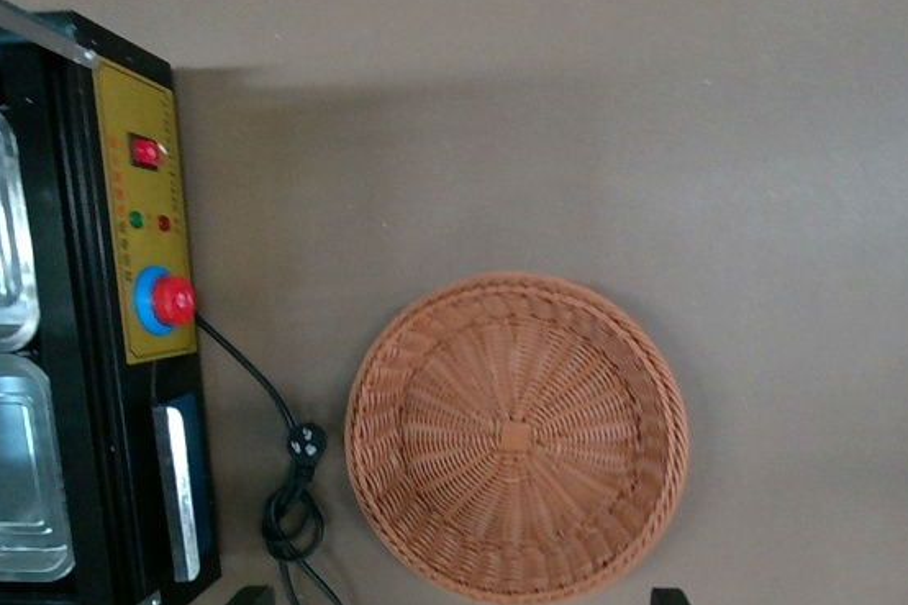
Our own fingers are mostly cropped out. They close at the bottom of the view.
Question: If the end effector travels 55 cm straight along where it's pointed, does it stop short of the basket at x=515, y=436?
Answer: Nope

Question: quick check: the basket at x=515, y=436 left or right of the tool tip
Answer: right

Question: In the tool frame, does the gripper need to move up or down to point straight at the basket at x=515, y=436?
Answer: Down

